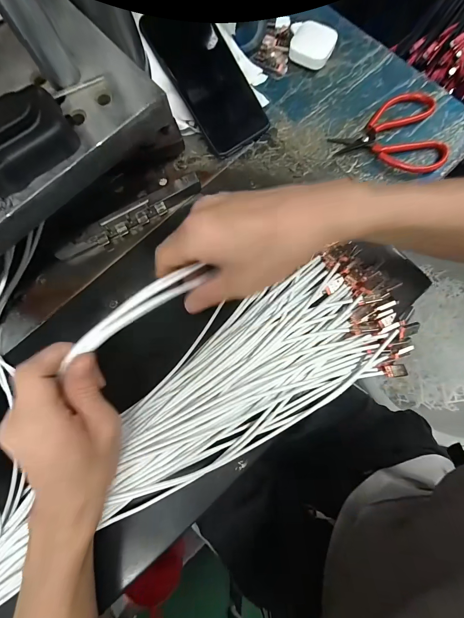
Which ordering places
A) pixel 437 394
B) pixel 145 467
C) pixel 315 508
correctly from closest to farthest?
pixel 145 467 → pixel 315 508 → pixel 437 394

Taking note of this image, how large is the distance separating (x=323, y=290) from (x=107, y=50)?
10.69 inches

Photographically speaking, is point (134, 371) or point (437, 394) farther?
point (437, 394)

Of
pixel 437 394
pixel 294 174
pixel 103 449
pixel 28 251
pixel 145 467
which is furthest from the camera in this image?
pixel 437 394

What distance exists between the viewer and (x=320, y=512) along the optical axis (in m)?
0.40

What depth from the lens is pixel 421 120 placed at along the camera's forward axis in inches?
12.67

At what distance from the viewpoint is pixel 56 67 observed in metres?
0.20

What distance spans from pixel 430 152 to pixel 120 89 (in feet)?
1.09

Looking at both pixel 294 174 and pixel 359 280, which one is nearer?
pixel 359 280

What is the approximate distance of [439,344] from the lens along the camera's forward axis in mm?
699

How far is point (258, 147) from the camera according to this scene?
32.9cm

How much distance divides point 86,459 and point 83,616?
0.497 feet

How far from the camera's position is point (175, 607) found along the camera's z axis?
83.6 centimetres

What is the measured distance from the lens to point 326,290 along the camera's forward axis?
0.28 m

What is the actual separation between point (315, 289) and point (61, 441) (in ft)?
0.80

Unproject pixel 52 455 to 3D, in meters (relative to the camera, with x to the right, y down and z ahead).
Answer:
(-0.112, 0.091, 0.171)

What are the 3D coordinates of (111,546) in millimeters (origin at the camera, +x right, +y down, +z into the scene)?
(-115, 227, 263)

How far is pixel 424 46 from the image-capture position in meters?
0.41

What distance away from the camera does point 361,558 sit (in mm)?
344

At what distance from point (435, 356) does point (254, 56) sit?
0.76 meters

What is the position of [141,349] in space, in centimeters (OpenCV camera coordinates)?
(-11.0, 4.9, 33.3)

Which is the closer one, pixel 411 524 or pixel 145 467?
pixel 145 467

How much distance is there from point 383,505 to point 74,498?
36.7cm
